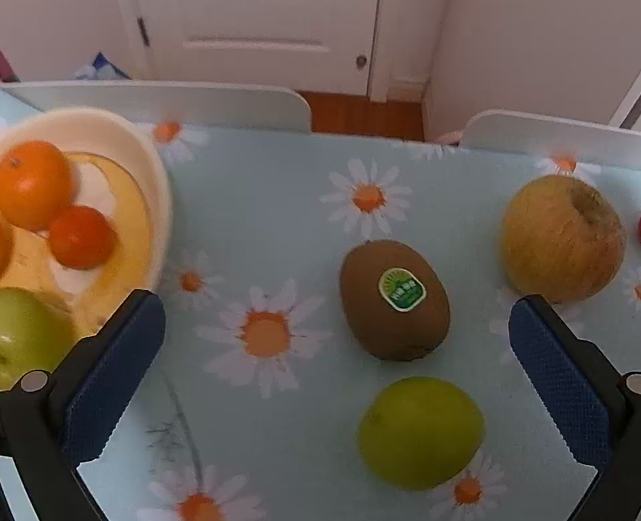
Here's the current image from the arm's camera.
Work out how far the large yellow apple @ [562, 240] is from the camera's viewpoint.
(a) 0.087 m
(b) 0.045 m
(c) 0.169 m
(c) 0.169 m
dist the small tangerine @ [83, 238] to the green apple @ [10, 336]?
(a) 0.039 m
(b) 0.012 m
(c) 0.071 m
(d) 0.022 m
(c) 0.071 m
How distant is the kiwi @ [394, 300] from the cream bowl @ [153, 170]?
(a) 0.074 m
(b) 0.148 m
(b) 0.148 m
